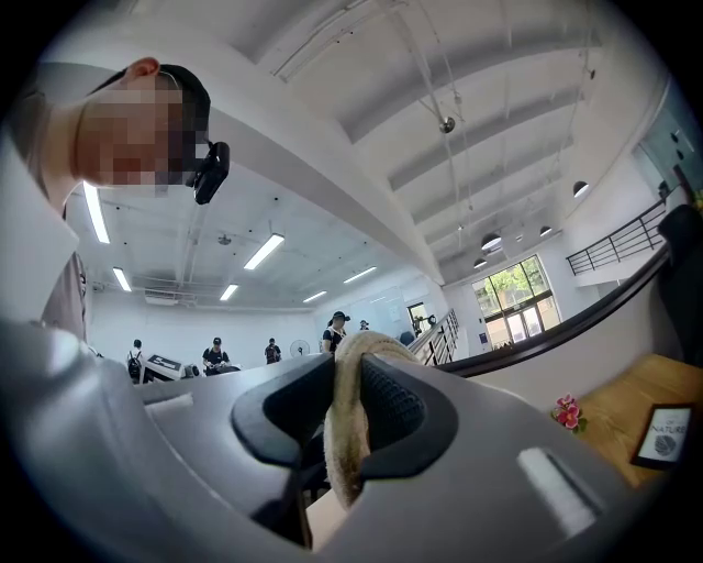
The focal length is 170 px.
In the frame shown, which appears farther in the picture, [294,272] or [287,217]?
[294,272]

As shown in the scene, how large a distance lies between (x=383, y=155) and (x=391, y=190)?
0.792m

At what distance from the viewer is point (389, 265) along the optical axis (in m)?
5.970

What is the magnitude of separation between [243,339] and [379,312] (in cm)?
479.6

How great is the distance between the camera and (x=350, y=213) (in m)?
1.336

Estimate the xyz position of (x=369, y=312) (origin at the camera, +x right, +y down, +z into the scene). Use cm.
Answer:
(68.8, 130.1, 578.4)

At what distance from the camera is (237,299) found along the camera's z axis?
510.0cm

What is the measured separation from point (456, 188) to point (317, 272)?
5145mm

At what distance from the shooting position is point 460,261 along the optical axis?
6194 millimetres

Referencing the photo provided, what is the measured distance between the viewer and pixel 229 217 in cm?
265.3

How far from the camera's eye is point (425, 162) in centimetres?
271.8

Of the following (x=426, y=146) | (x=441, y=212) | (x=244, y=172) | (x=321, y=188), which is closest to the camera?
(x=321, y=188)

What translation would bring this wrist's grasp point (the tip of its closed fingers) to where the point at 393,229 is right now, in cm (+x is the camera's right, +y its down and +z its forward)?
(52.7, -61.4, 180.1)

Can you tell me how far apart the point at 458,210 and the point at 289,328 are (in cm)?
712.0

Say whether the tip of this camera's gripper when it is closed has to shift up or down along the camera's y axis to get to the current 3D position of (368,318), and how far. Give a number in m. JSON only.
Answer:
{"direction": "down", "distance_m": 1.436}

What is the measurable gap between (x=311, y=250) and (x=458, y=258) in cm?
589.8

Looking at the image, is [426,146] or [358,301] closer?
[426,146]

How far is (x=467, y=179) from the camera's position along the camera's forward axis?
325.9cm

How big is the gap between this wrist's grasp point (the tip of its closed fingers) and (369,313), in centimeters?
584.8

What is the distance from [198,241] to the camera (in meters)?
2.574

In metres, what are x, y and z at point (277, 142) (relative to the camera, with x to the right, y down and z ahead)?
(-0.367, -0.674, 0.663)

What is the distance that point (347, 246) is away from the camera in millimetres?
5064

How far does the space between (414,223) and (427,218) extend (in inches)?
15.26

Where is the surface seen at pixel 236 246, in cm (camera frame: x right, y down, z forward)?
(-272.8, -70.5, 351.2)

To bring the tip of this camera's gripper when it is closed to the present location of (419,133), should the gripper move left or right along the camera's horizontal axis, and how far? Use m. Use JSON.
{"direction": "right", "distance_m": 1.149}

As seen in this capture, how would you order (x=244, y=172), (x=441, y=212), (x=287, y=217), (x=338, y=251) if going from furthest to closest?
(x=338, y=251) → (x=441, y=212) → (x=287, y=217) → (x=244, y=172)

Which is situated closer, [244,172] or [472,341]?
[244,172]
